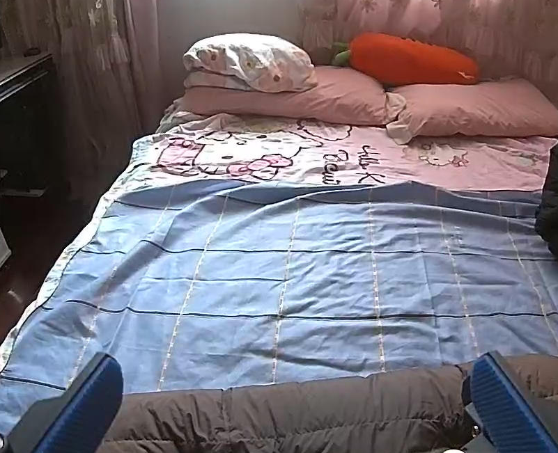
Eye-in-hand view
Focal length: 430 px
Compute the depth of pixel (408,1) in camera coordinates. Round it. 1.4 metres.
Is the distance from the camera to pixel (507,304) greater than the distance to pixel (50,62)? No.
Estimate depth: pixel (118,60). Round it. 1.6 metres.
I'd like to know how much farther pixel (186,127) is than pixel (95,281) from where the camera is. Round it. 0.6 metres.
